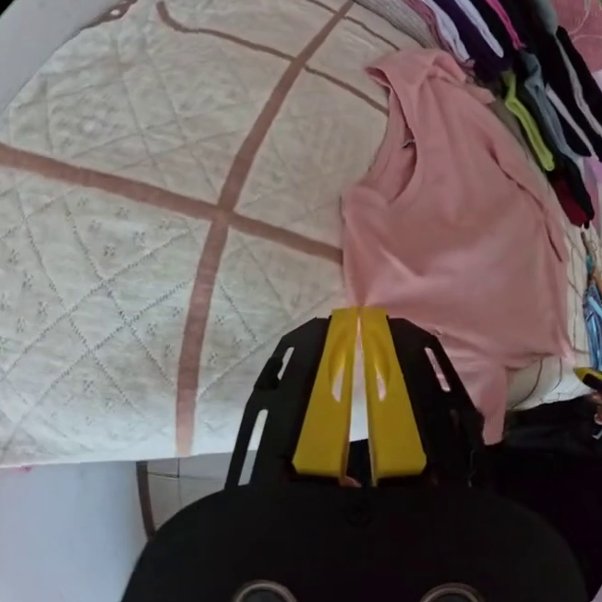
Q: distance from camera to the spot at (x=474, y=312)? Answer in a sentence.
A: The estimated depth of the spot at (x=474, y=312) from the camera is 0.284m.
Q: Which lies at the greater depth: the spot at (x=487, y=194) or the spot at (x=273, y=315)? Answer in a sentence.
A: Given the spot at (x=487, y=194) and the spot at (x=273, y=315), the farther one from the lens is the spot at (x=487, y=194).
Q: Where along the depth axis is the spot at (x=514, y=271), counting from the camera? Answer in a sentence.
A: The distance from the camera to the spot at (x=514, y=271) is 0.342m.
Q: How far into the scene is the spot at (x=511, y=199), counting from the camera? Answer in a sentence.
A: Along the camera's viewing axis, the spot at (x=511, y=199) is 0.366m out.
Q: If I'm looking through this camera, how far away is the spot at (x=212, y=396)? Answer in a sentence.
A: The camera sees the spot at (x=212, y=396) at a depth of 0.173m.
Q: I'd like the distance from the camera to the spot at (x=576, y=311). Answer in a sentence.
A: The distance from the camera to the spot at (x=576, y=311) is 0.551m.
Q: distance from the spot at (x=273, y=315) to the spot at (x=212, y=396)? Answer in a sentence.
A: distance from the spot at (x=273, y=315) to the spot at (x=212, y=396) is roughly 0.074m
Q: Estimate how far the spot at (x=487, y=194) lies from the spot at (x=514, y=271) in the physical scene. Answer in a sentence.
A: The spot at (x=487, y=194) lies at a distance from the spot at (x=514, y=271) of about 0.143m.
